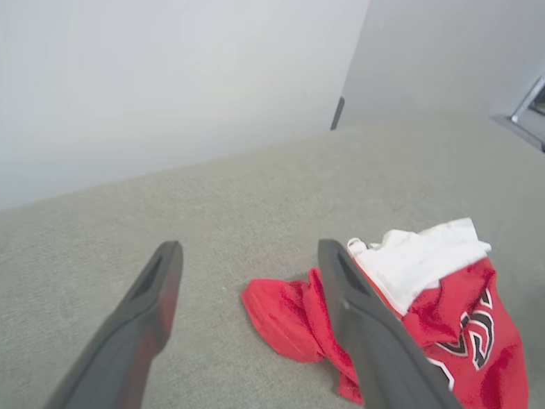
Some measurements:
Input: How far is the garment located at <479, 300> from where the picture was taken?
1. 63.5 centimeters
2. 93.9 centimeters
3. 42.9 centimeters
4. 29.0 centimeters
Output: 4
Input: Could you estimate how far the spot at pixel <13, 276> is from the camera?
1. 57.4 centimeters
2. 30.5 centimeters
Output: 2
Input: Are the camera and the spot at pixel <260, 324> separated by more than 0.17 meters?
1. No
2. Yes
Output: 2
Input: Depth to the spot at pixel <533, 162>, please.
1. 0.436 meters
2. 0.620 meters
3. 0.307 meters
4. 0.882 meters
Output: 2
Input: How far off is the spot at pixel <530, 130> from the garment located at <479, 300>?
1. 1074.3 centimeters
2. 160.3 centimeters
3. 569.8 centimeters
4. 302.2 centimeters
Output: 2
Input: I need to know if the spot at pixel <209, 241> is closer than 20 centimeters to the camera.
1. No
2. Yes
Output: 1
